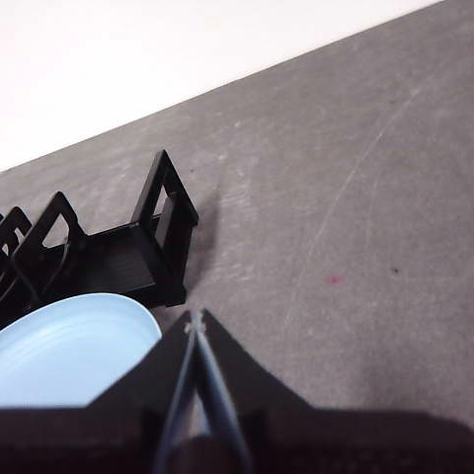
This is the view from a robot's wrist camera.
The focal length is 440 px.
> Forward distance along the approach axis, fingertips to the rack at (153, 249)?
17.6 centimetres.
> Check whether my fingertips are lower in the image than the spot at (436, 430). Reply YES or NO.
NO.
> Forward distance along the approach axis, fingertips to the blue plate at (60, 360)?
15.1 centimetres.
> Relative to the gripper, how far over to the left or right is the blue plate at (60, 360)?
From here, 9.7 centimetres left.
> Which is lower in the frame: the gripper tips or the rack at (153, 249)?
The gripper tips are lower in the frame.
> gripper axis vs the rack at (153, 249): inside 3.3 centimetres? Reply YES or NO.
NO
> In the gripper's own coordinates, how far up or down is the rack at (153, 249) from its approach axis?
It's 5.1 centimetres down in the gripper's frame.
